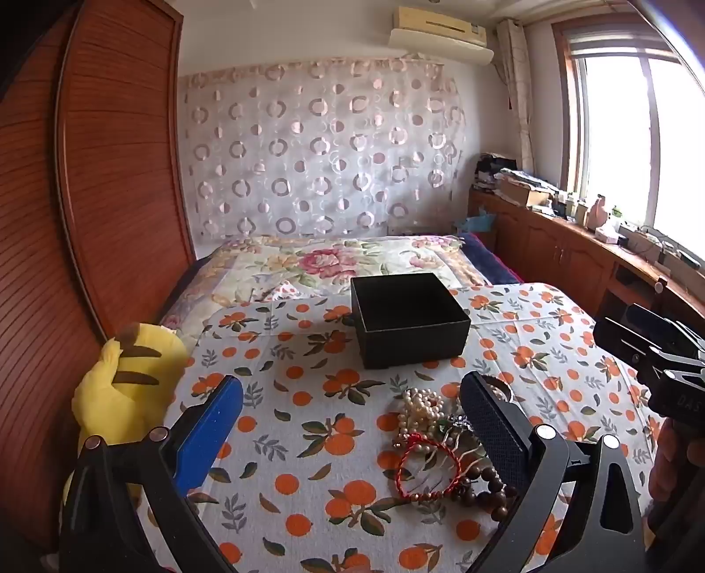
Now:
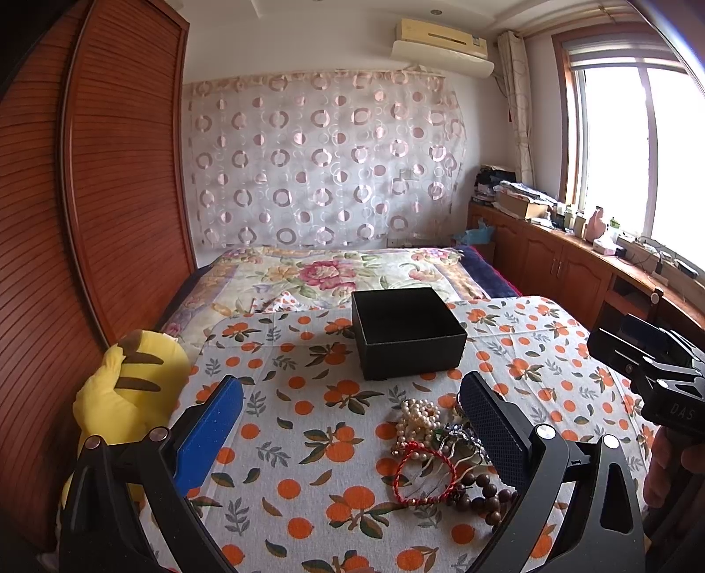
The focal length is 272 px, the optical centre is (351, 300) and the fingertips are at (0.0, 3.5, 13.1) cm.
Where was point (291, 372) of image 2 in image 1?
[288, 361]
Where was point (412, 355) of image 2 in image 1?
[414, 342]
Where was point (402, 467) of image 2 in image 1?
[404, 460]
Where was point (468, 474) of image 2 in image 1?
[473, 467]
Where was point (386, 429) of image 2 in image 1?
[387, 420]
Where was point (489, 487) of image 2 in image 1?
[495, 481]
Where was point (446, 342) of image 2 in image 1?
[448, 329]
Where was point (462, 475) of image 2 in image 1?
[467, 468]
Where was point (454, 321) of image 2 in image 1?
[456, 307]
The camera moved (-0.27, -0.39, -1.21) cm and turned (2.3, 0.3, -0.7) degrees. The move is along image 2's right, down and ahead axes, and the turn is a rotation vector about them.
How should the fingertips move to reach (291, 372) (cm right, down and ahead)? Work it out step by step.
Match in image 1: (288, 361)
Lens distortion: small
Corrected for the turn = (288, 361) rotated by (-2.3, -0.3, 0.7) degrees = (285, 372)
Shift in x = 285 - 291 = -6 px, too small to triangulate
Depth by eye: about 33.4 cm
Right of the camera: about -7.8 cm
Down from the camera: about 9.3 cm
From the fingertips = (right, down, depth) - fingertips = (-7.8, 9.3, 33.4) - (0.0, 3.5, 13.1) = (-7.8, 5.8, 20.3) cm
Between the fingers? no
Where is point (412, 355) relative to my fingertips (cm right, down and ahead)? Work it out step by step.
Match in image 1: (414, 342)
Lens distortion: small
Corrected for the turn = (414, 342) rotated by (-2.3, -0.3, 0.7) degrees = (412, 354)
Shift in y = 354 - 355 = -1 px, too small to triangulate
Depth by eye: about 30.8 cm
Right of the camera: about 7.1 cm
Down from the camera: about 6.5 cm
From the fingertips = (right, down, depth) - fingertips = (7.1, 6.5, 30.8) - (0.0, 3.5, 13.1) = (7.1, 3.0, 17.7) cm
Between the fingers? no
